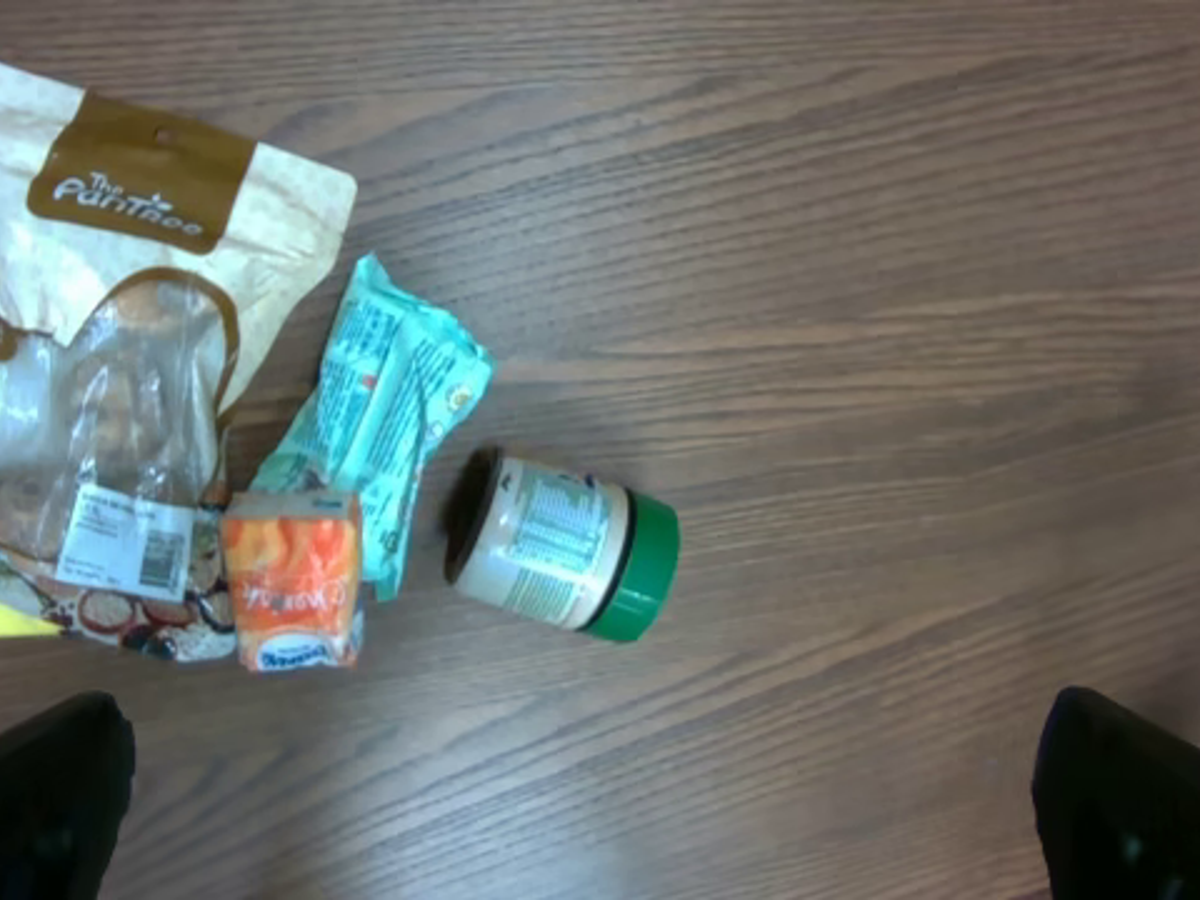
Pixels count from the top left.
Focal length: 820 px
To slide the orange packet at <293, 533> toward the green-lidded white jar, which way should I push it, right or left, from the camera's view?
right
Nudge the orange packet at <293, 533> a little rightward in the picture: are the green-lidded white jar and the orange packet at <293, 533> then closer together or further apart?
closer together
